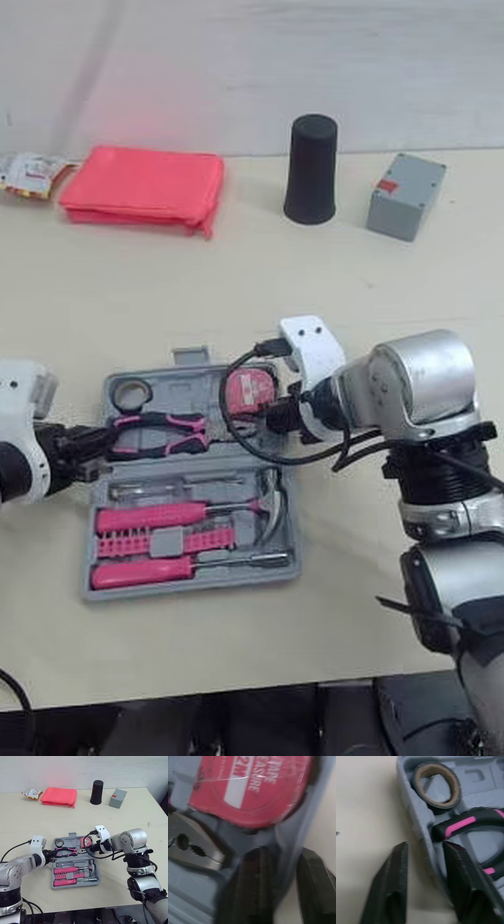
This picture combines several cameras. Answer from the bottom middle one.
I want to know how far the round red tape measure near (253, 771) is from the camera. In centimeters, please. 8.4 cm
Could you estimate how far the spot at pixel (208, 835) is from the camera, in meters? 0.102 m
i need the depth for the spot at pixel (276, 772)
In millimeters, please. 80 mm
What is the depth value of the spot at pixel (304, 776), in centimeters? 7.7 cm
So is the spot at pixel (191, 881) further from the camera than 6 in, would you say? no
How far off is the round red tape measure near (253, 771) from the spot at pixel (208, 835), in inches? 1.7 in
